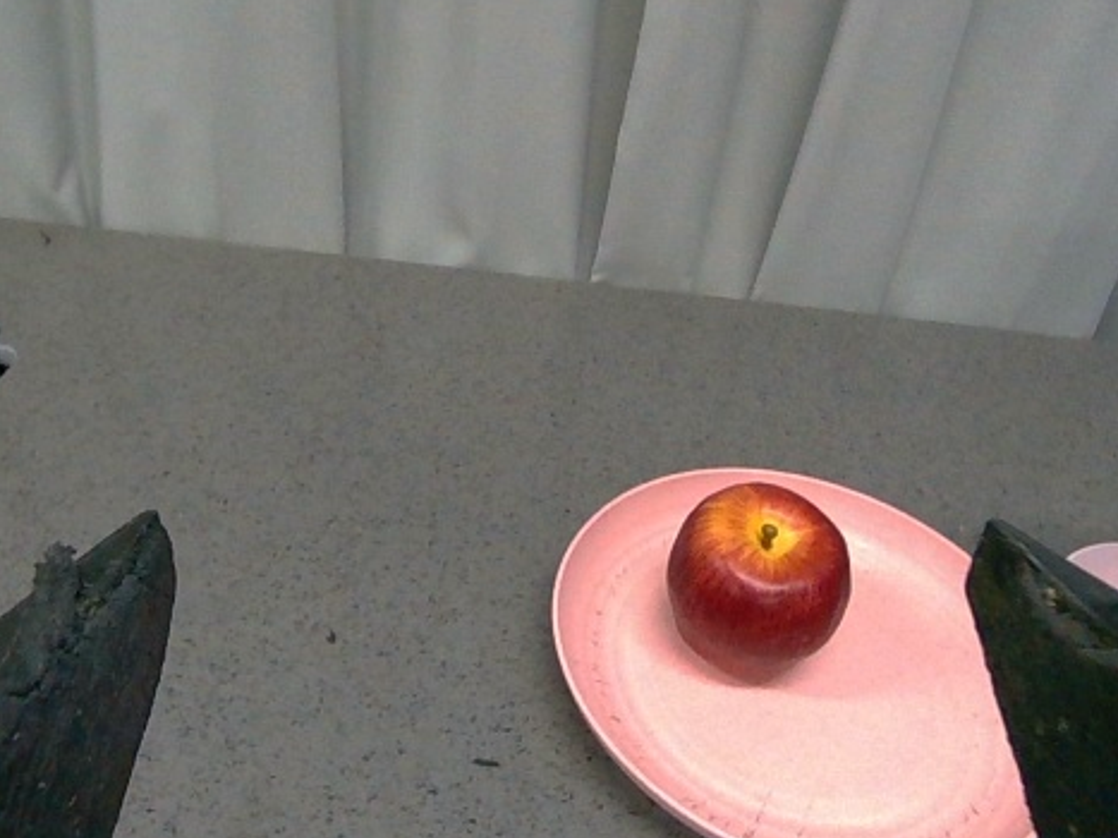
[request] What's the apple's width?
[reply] About 7.5 centimetres.
